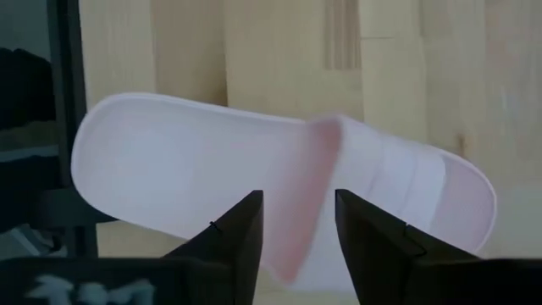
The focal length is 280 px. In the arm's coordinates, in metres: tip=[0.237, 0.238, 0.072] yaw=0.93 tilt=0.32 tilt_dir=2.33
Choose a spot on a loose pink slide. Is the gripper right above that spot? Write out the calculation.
Loose pink slide: at (279, 186)
Spot straight below the gripper: (284, 181)
Offset right in the image ≈ -0.003 m
Offset up in the image ≈ -0.004 m
Image right, in the arm's axes = (cos(yaw), sin(yaw)) = (cos(0.93), sin(0.93)) = (0.598, 0.802)
Image up, in the arm's axes = (-sin(yaw), cos(yaw)) = (-0.802, 0.598)
Move = offset right × image right + offset up × image up = -0.003 × (0.598, 0.802) + (-0.004) × (-0.802, 0.598) = (0.001, -0.005) m
Target = tip + move = (0.237, 0.238) + (0.001, -0.005) = (0.238, 0.233) m
Distance to move = √(0.001² + (-0.005)²) = 0.005 m
Lined up (within 0.02 m)? 0.005 < 0.02, so yes
